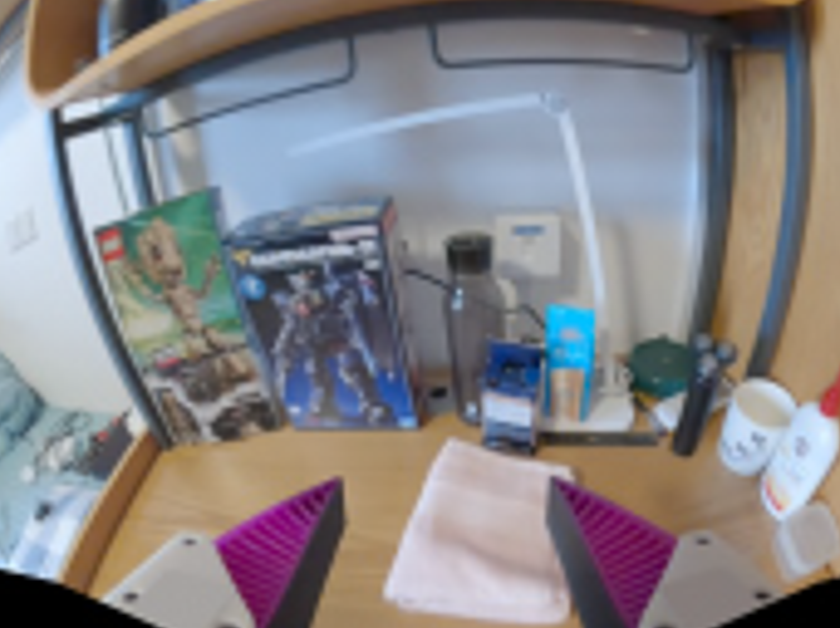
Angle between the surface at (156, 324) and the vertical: 4°
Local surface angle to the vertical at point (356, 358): 4°
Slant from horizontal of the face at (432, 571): 15°
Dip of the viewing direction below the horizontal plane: 28°
